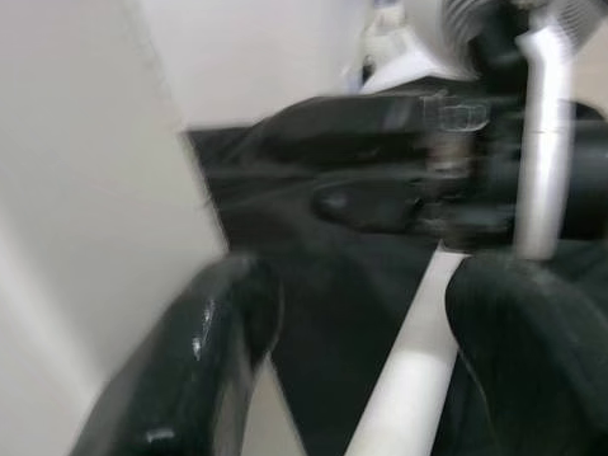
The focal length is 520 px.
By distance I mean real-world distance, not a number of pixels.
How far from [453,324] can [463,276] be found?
0.011 metres

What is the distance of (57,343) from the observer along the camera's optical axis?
7.1 cm

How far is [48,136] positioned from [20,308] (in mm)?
23

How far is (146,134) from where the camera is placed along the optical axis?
8.3 cm

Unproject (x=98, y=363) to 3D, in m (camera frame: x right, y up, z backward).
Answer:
(-0.029, -0.019, -0.074)

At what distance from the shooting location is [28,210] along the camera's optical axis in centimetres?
6.7

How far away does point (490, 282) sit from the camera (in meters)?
0.082

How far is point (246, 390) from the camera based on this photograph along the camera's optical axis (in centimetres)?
7.7

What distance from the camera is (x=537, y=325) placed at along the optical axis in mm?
67

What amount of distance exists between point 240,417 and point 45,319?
0.030 m

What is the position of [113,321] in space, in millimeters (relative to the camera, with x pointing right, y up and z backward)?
(-28, -14, -76)

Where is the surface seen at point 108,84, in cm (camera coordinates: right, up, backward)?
(-2.9, 2.1, -7.8)

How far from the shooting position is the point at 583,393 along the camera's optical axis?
0.193 ft

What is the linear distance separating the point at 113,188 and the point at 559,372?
0.067 m

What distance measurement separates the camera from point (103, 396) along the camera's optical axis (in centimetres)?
6.3

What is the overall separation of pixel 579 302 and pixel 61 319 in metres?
0.070

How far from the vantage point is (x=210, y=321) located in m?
0.068
